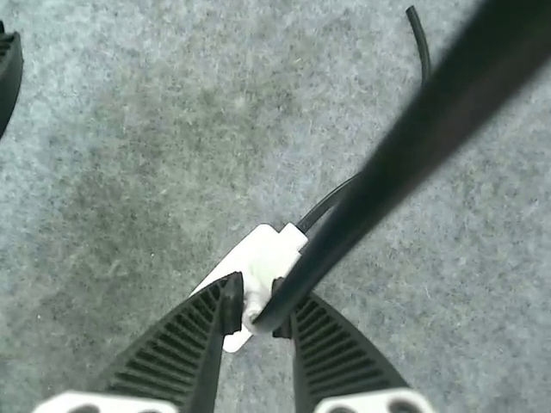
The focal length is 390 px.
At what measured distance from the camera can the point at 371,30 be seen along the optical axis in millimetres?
180

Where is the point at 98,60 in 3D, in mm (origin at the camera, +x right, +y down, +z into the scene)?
(-84, -66, 177)

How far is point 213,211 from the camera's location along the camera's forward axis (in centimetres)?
17.8

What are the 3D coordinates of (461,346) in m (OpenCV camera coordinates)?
(0.083, 0.065, 0.182)

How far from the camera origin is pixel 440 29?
0.594 ft

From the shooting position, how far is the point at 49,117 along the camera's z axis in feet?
0.58

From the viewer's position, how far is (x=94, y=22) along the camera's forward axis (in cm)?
17.7

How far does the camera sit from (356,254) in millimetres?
180

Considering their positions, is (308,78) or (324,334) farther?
(308,78)

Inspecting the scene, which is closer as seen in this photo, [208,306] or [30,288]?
[208,306]

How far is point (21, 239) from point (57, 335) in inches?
1.82

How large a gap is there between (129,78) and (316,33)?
8.8cm

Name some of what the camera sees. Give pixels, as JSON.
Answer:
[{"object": "short black cable", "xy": [420, 47]}, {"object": "white plug", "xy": [258, 258]}]

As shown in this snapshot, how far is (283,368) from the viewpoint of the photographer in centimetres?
18.0

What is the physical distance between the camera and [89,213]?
0.579ft

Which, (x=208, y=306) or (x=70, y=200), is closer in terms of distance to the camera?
(x=208, y=306)

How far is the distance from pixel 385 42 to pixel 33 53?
161mm

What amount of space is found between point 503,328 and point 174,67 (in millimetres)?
194
